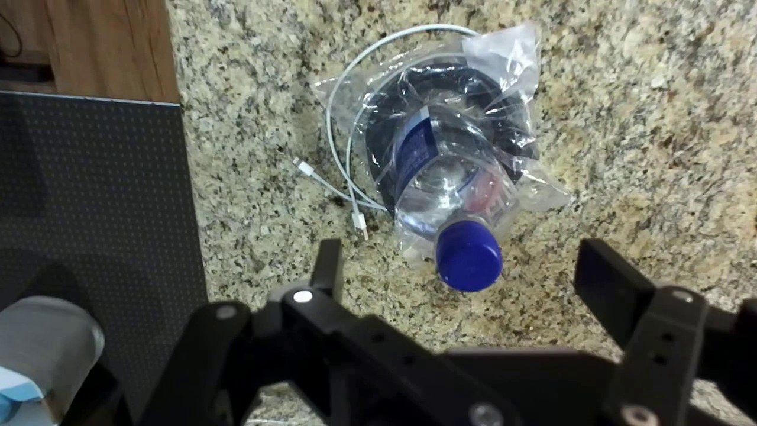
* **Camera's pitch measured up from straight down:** 28°
